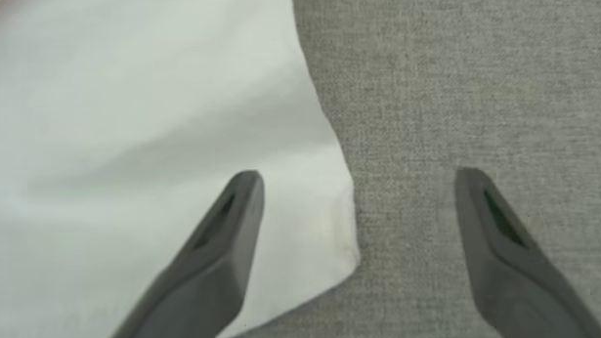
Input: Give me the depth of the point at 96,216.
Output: ~11cm.
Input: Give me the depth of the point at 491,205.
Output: ~9cm.
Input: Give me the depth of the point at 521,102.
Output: ~13cm.
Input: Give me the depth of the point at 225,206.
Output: ~10cm.
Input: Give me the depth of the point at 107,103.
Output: ~11cm.
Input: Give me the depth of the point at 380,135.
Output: ~13cm.
